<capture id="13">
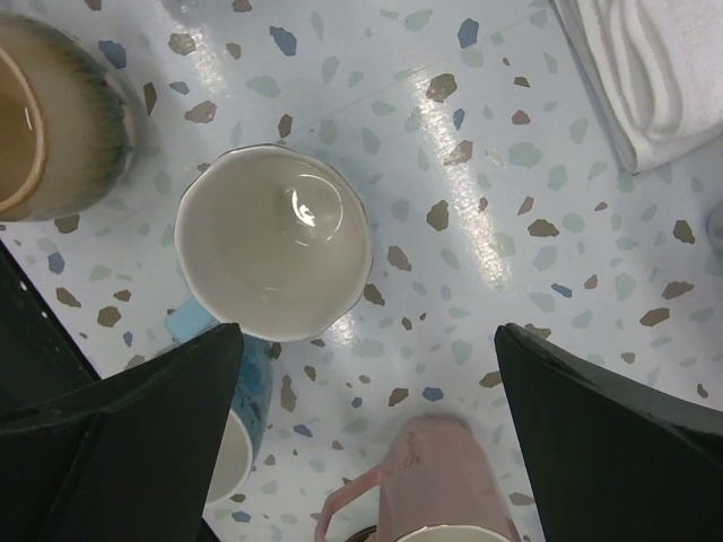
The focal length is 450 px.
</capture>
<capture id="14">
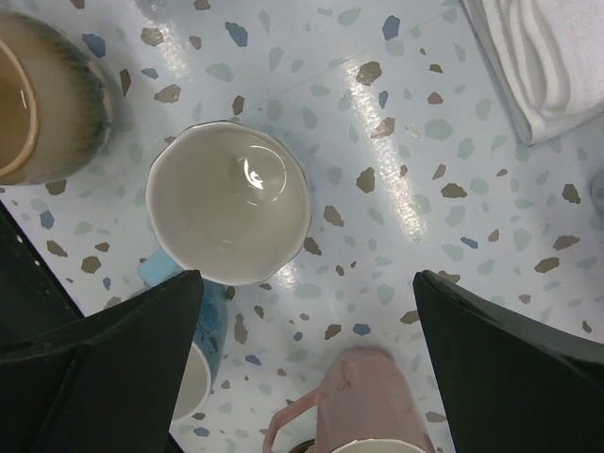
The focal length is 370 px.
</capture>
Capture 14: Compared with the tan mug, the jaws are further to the right in the image.
